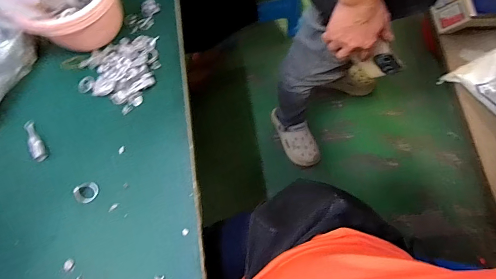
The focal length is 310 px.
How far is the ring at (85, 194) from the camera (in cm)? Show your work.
Edges: (72, 192), (99, 192)
Real size ≈ 3.6 cm
Size in the image = 99 - 72 = 27 px
Distance from the camera = focal length · real size / size in the image = 310 · 3.6 / 27 = 41.3 cm
